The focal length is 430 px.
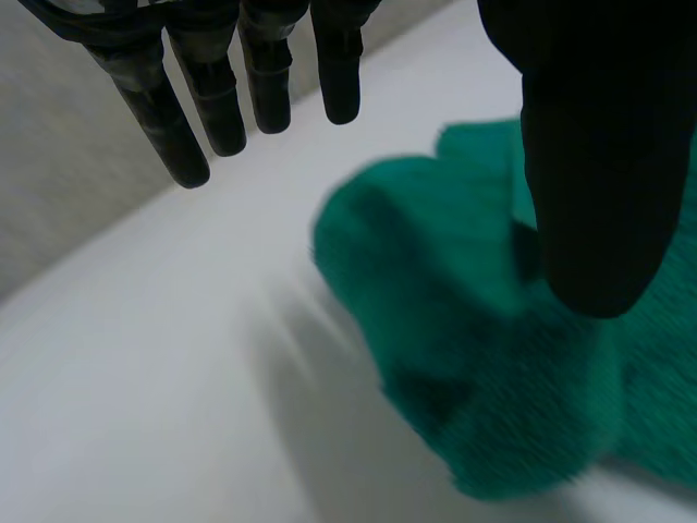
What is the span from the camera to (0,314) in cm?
57.0

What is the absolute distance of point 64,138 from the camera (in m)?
0.575

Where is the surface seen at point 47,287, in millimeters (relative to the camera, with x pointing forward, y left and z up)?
(566, 404, -29)

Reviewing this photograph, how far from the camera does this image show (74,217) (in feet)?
2.015

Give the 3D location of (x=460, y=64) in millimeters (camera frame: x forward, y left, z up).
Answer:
(490, -127, 231)

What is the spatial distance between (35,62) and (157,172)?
190mm

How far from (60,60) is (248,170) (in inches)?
11.07

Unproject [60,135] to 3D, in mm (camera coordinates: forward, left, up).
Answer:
(572, 391, 175)

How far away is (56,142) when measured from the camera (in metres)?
0.573

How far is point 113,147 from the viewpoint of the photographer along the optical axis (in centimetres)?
60.3

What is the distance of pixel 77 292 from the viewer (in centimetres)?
49.2

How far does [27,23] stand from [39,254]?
30.0cm

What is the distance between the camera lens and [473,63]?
0.476 meters

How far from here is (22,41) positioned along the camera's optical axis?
522 mm

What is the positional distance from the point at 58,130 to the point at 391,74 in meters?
0.458

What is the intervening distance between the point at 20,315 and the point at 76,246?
0.136 metres

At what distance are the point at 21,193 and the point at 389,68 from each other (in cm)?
54.2

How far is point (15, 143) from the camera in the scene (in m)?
0.555
